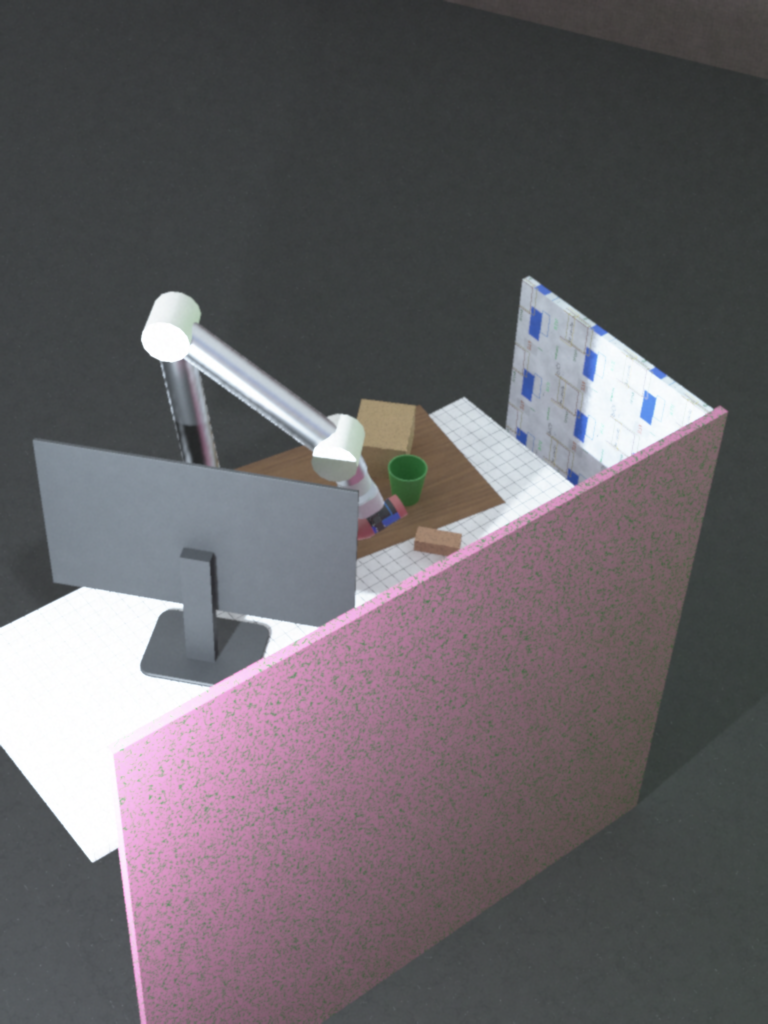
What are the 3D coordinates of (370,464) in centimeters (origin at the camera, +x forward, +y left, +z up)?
(353.5, 2.8, 10.0)

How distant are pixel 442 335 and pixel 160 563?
2.306m

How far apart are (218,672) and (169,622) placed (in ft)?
0.525

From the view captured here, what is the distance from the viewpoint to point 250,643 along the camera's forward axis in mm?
3199

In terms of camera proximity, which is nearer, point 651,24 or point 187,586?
point 187,586

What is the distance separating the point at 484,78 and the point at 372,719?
3960mm

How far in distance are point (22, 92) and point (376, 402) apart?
3115 millimetres

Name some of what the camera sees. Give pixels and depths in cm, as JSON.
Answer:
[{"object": "monitor", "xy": [199, 550], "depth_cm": 299.4}, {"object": "cup", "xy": [407, 478], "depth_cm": 352.1}]

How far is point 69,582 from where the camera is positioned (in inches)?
123.07

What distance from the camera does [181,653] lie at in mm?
3175

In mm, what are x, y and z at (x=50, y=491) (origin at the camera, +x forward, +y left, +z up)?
(2968, 588, 36)

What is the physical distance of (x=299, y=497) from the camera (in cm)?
285.7

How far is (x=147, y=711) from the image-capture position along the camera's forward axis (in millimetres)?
3084

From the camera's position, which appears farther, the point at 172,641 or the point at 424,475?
the point at 424,475

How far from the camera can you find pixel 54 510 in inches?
118.09

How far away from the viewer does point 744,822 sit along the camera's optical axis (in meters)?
3.903

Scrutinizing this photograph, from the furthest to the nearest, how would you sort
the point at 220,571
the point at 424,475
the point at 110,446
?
1. the point at 110,446
2. the point at 424,475
3. the point at 220,571

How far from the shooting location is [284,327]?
518.0cm
